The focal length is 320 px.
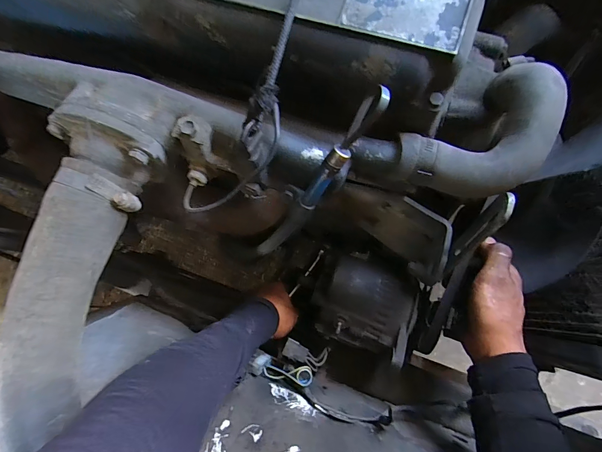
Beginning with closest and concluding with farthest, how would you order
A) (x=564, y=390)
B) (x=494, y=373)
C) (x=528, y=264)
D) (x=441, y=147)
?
(x=441, y=147) < (x=494, y=373) < (x=528, y=264) < (x=564, y=390)

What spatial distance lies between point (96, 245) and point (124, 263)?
1.220 feet

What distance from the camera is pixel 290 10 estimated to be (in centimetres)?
22.2

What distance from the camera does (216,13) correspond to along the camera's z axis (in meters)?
0.245

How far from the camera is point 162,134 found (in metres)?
0.258

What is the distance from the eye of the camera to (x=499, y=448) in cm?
27.3

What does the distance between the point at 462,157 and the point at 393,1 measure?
0.408 feet

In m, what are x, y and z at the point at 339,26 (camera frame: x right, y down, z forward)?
(0.027, -0.141, 0.226)

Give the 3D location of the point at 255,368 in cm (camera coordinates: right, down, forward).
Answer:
(-5.2, 16.0, 35.9)

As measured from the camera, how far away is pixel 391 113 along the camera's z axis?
249mm

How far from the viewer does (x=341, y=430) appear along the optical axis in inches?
13.43

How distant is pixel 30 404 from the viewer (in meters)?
0.230

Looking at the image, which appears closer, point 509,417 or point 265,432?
point 509,417

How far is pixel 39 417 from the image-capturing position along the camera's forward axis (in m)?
0.231

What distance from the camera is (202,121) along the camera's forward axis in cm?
25.6

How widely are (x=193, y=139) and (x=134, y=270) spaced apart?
0.439 m

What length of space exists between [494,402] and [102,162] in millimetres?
394

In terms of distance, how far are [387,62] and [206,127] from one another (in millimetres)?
145

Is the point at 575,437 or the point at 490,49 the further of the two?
the point at 575,437

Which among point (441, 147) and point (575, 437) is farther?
point (575, 437)

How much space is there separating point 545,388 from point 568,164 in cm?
109.7

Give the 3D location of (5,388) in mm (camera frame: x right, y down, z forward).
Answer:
(-209, 115, 226)

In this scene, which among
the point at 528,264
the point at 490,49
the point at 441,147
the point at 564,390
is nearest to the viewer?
the point at 441,147
